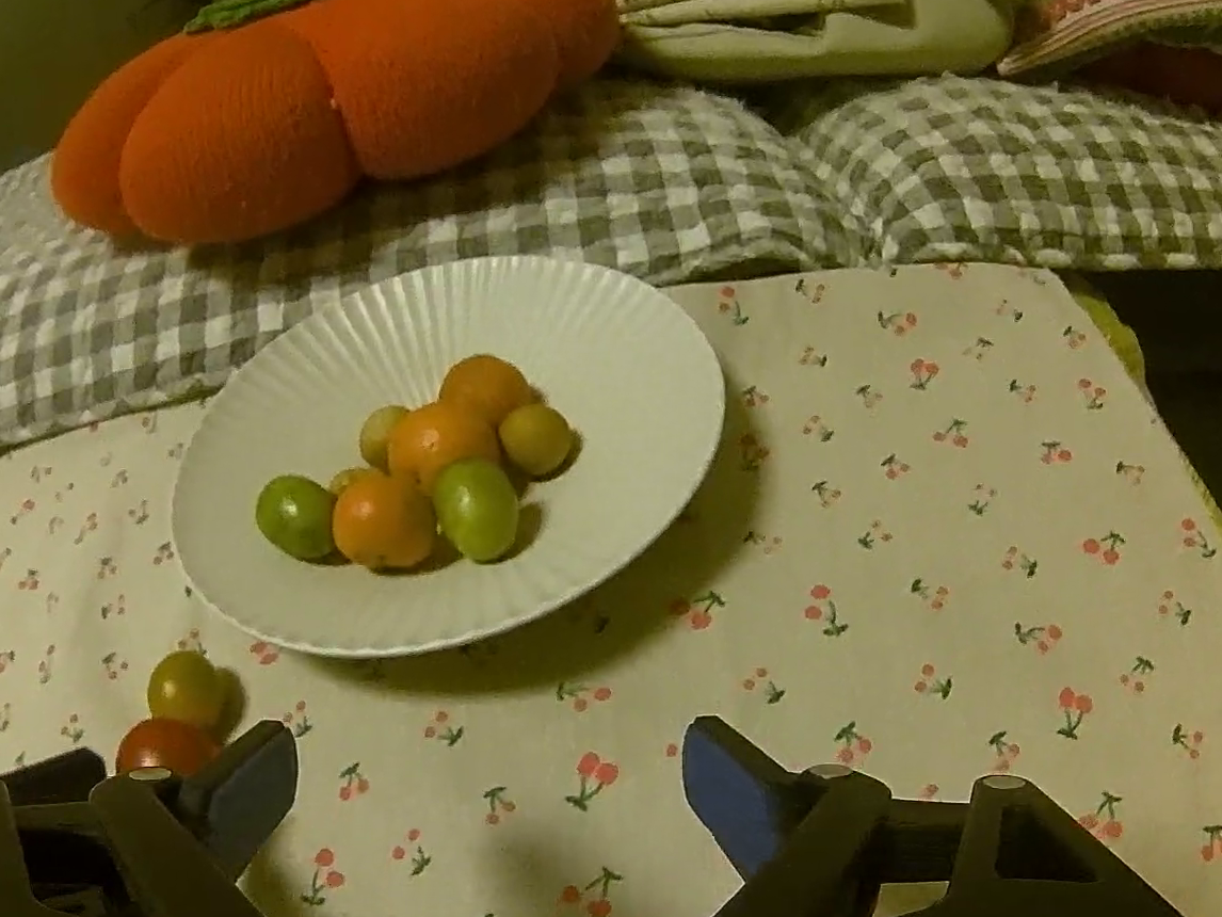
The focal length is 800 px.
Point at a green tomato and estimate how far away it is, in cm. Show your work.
Position in the image: (476, 500)
Endpoints: (466, 460), (491, 561)
Size in the image = √((491 − 466)² + (561 − 460)²) = 104 px
Real size ≈ 3.4 cm
Depth = focal length × real size ÷ size in the image = 800 × 3.4 ÷ 104 = 26.2 cm
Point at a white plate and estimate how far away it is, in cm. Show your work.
Position in the image: (606, 346)
Endpoints: (177, 552), (716, 358)
Size in the image = √((716 − 177)² + (552 − 358)²) = 573 px
Real size ≈ 20.8 cm
Depth = focal length × real size ÷ size in the image = 800 × 20.8 ÷ 573 = 29.0 cm
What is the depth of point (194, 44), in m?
0.38
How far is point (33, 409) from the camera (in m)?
0.41
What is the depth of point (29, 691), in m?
0.30
